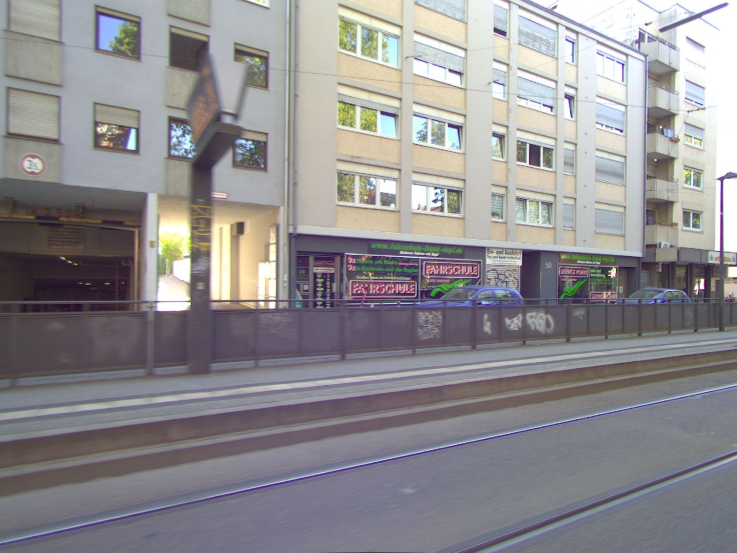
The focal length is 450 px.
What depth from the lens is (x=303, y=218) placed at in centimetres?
1655

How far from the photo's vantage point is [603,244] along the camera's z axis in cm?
2557

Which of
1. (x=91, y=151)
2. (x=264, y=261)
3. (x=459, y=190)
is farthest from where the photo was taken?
(x=459, y=190)

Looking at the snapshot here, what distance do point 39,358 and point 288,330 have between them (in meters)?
3.10

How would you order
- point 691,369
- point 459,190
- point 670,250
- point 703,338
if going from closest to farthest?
point 691,369 < point 703,338 < point 459,190 < point 670,250

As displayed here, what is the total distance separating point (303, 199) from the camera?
16506 millimetres

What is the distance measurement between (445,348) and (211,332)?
417 cm

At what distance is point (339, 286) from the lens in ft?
59.4

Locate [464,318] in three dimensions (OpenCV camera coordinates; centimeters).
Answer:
(187, 78, 884)

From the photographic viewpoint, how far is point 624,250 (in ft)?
86.6

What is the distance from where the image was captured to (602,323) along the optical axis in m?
10.9

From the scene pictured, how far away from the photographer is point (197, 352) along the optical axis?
6147 mm

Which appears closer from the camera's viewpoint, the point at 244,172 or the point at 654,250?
the point at 244,172

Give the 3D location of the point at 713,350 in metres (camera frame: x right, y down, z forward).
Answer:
(6.78, 1.39, 8.78)

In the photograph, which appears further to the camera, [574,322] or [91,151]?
[91,151]

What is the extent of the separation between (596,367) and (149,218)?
42.7 ft

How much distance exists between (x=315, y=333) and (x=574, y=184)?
845 inches

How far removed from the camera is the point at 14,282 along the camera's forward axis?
28.1m

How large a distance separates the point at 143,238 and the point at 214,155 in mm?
10596

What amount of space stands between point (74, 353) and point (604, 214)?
26.7 m

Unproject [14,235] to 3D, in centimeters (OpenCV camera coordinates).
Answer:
(-1692, -190, 2200)

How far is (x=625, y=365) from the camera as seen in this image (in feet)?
24.0

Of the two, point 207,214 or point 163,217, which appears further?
point 163,217
